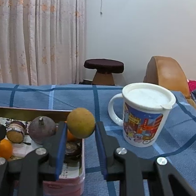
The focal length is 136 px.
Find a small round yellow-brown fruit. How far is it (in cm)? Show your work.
Pixel: (80, 123)
Edges: (77, 107), (84, 138)
Span in pixels = sqrt((84 - 77)^2 + (138 - 107)^2) = 32 px
Actual span: about 2.8 cm
Depth = focal length * actual span / span in pixels = 136 * 2.8 / 32 = 11.9 cm
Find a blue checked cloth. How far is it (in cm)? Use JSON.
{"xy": [183, 151], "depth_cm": 16.9}
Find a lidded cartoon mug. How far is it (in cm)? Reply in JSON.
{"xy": [144, 115], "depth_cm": 18.7}
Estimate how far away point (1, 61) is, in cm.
116.9
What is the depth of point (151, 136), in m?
0.20
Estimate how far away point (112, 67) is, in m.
1.90
